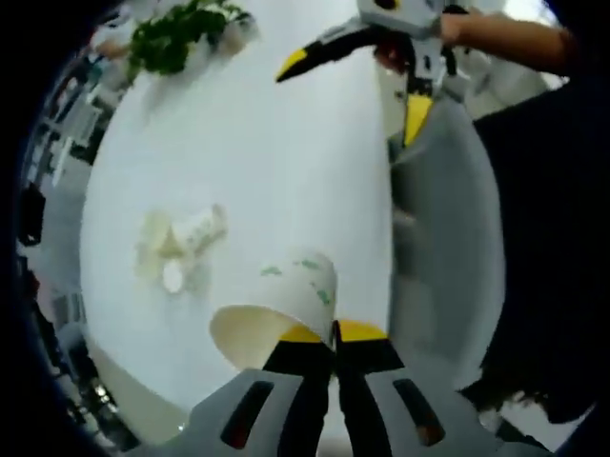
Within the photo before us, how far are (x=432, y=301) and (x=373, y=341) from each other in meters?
0.249

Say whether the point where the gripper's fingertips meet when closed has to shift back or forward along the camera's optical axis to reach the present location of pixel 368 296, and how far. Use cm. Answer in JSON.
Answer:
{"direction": "forward", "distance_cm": 20.4}

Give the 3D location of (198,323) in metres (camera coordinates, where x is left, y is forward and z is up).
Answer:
(0.259, 0.329, -0.183)

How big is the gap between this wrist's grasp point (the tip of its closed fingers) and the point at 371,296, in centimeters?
22.6

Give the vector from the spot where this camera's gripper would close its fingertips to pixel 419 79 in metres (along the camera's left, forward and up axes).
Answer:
(-0.087, 0.002, 0.188)

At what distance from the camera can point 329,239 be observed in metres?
0.339

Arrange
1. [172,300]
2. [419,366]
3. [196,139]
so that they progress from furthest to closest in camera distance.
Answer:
[196,139]
[172,300]
[419,366]

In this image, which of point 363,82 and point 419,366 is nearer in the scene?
point 419,366

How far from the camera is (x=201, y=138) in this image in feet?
1.216

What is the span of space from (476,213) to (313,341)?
0.861 ft

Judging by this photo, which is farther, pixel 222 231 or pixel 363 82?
pixel 363 82

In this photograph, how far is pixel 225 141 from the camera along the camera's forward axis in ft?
1.201

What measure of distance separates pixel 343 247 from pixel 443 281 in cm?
17.2

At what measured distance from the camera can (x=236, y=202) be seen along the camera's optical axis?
35.0 cm

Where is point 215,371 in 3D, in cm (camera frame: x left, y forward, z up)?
(23.6, 31.8, -29.8)

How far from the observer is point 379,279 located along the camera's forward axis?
1.084 ft

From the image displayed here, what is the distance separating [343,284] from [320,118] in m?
0.322

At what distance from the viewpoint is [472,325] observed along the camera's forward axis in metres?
0.203

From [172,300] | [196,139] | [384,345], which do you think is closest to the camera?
[384,345]

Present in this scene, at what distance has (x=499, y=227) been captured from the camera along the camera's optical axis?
0.191 meters

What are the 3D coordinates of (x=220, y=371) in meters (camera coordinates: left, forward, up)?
(0.223, 0.318, -0.294)

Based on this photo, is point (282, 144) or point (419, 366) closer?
point (419, 366)

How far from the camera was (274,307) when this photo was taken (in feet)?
0.254

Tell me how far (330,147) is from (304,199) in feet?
0.370

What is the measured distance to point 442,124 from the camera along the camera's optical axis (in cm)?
24.4

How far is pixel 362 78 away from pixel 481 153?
33.8 cm

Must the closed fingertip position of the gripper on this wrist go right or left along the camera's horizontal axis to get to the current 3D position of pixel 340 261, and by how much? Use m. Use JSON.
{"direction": "right", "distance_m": 0.029}
